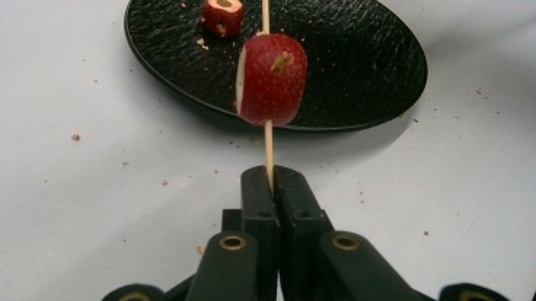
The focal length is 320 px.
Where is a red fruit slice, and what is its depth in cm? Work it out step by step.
Position in the image: (271, 77)
Edge pixels: (266, 119), (276, 34)
Apparent size = sqrt((276 - 266)**2 + (119 - 34)**2) = 86 px
Physical size ~ 2.5 cm
Distance = focal length * physical size / apparent size = 320 * 2.5 / 86 = 9.3 cm
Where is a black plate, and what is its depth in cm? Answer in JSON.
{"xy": [366, 54], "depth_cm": 23.1}
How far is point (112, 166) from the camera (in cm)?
16.0
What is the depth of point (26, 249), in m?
0.130
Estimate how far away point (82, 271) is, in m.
0.128
